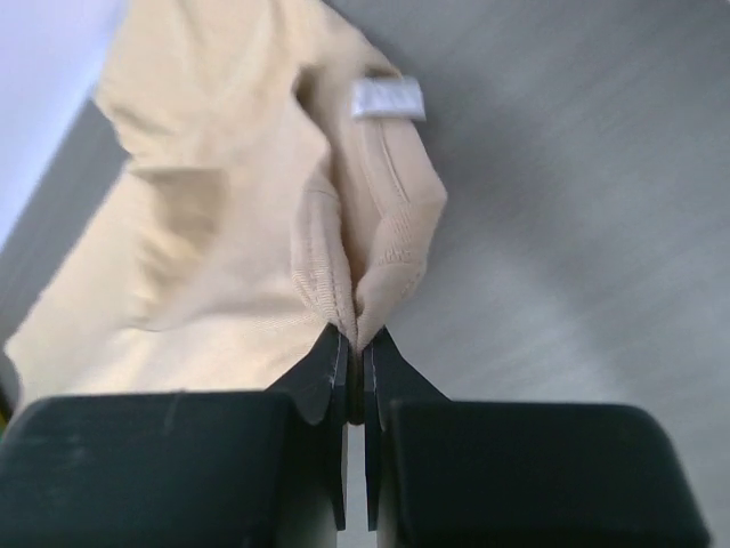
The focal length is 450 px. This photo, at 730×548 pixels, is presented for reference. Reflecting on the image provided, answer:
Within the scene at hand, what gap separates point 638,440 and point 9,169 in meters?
0.632

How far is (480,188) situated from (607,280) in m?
0.091

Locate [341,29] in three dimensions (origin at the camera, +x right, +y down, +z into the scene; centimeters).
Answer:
(-1.6, -15.9, 28.9)

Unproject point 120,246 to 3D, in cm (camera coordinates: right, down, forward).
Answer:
(-24.7, -2.8, 44.5)

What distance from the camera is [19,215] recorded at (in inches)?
20.54

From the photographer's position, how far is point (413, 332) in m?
0.315

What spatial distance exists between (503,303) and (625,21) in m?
0.166

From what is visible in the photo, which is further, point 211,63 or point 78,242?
point 78,242

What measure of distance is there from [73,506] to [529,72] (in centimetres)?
28.3

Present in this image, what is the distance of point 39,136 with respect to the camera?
1.547ft

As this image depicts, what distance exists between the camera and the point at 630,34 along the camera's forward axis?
9.07 inches

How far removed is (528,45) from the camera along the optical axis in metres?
0.252

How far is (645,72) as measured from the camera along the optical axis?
231 mm

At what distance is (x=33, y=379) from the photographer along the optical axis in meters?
0.562

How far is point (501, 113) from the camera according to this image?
0.265 metres

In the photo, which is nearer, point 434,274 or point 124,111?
point 434,274

